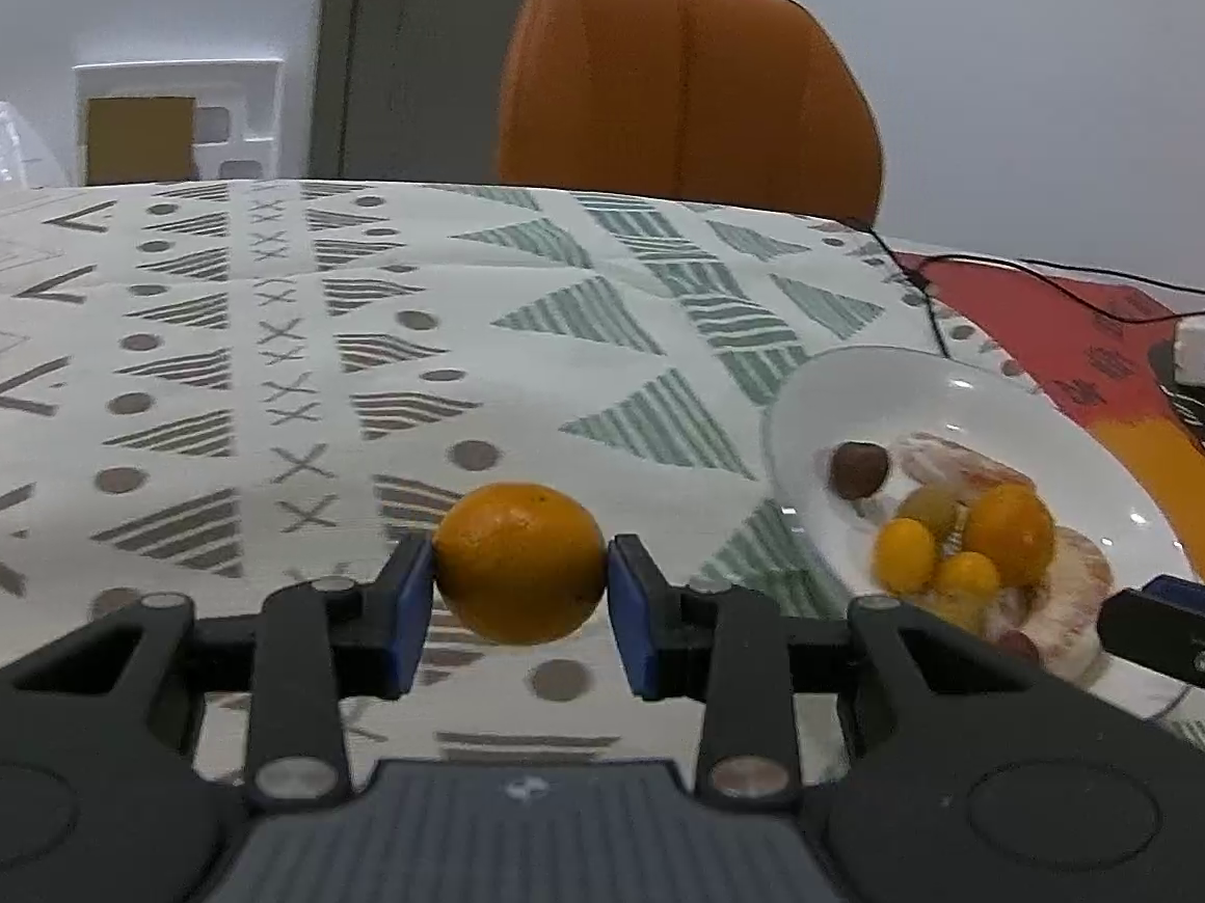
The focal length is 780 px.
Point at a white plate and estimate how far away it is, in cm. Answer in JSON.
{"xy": [928, 393], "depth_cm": 31.8}
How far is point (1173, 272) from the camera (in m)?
0.673
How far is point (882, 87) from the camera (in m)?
1.159
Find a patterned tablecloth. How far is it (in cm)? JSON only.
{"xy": [14, 341], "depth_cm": 28.5}
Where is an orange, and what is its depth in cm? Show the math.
Pixel: (519, 562)
Edges: (519, 483), (519, 646)
Size in pixels = 646 - 483 = 163 px
True size ≈ 3.1 cm
Distance from the camera = focal length · true size / size in pixels = 780 · 3.1 / 163 = 14.8 cm
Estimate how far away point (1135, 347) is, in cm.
52.7
